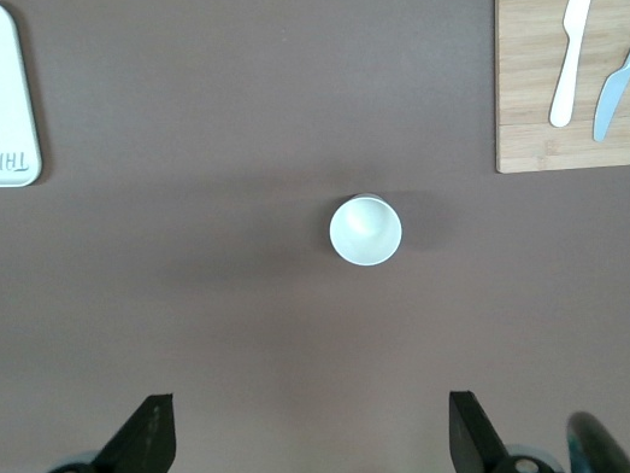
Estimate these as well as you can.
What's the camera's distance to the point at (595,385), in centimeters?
60.2

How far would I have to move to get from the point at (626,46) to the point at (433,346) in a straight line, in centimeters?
42.1

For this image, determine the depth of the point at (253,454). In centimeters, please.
69.2

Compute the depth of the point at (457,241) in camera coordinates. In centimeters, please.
57.5

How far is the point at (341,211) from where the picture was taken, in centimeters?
54.3

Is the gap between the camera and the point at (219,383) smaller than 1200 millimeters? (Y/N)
Y

